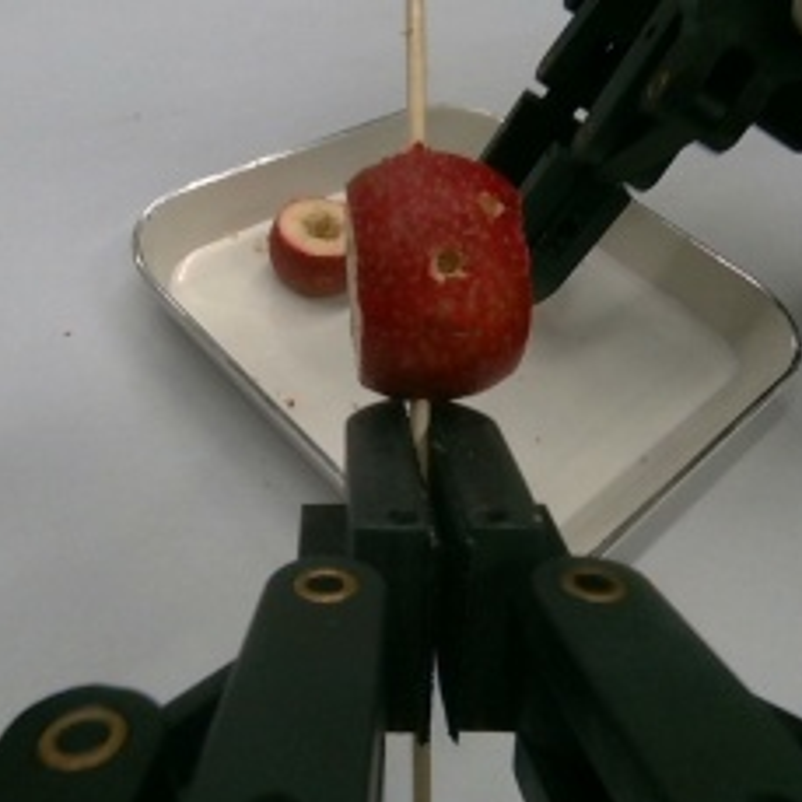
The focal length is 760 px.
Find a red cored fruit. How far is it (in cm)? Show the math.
Pixel: (443, 260)
Edges: (439, 152), (439, 397)
Apparent size = 397 - 152 = 245 px
Actual size ≈ 3.0 cm
Distance from the camera = focal length * actual size / apparent size = 760 * 3.0 / 245 = 9.3 cm
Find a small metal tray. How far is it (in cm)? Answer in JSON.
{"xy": [663, 351], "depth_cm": 22.6}
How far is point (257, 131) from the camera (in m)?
0.28
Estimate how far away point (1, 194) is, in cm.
23.7
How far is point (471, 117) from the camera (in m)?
0.27
